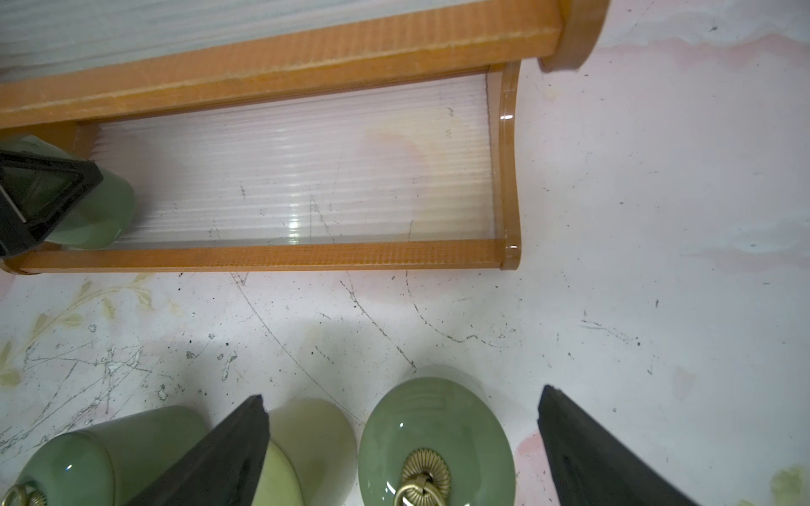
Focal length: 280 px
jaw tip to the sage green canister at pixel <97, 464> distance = 8.0 inches
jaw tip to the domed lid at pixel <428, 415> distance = 2.4 inches
